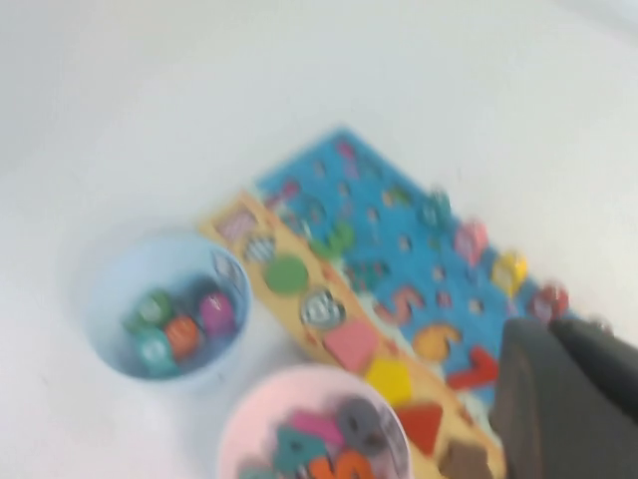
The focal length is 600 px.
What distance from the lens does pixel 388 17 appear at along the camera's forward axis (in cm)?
68.6

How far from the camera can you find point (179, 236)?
1.494 ft

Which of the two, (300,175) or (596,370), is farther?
(300,175)

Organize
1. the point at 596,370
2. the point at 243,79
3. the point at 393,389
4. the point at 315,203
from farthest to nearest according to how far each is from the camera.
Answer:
1. the point at 243,79
2. the point at 315,203
3. the point at 393,389
4. the point at 596,370

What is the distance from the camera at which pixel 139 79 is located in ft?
2.101

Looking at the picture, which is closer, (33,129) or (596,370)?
(596,370)

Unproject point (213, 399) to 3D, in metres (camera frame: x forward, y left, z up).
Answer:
(0.437, 0.070, -0.111)

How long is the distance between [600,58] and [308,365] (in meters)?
0.457

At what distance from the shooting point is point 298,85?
2.062ft

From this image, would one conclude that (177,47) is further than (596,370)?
Yes

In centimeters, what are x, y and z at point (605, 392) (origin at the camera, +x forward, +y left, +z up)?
(9.0, -4.4, -2.2)

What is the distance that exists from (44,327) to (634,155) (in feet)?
1.756

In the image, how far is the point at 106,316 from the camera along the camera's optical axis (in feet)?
1.430

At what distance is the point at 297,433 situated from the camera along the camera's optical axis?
0.406m

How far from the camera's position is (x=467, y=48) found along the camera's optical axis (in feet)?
2.138

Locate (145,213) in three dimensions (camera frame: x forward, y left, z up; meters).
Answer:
(0.537, 0.147, 0.029)

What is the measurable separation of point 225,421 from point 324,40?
0.433 metres

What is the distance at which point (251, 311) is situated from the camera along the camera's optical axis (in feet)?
1.574

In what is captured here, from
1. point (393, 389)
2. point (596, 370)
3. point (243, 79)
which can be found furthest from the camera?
point (243, 79)

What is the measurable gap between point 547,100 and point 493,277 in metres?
0.226

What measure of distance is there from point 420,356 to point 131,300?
0.220 meters

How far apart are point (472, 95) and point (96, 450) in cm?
46.9

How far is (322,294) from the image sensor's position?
48.2cm
